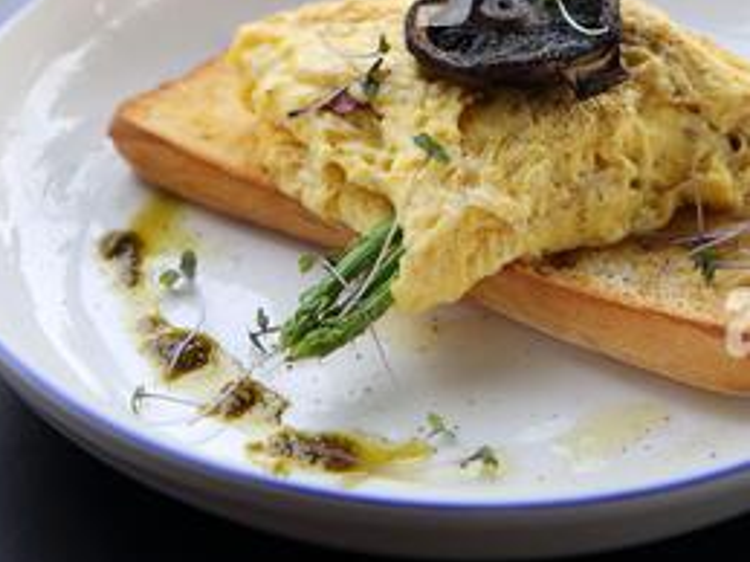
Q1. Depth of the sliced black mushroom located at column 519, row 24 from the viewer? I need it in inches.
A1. 31.0 inches

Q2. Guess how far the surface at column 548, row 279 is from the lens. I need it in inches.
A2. 30.2 inches

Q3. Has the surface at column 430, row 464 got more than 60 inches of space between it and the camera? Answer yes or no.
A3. no

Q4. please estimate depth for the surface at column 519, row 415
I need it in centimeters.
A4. 75.2 centimeters

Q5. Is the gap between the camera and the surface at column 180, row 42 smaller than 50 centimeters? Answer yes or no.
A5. no

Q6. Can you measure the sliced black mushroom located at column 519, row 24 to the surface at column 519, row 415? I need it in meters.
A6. 0.104 meters

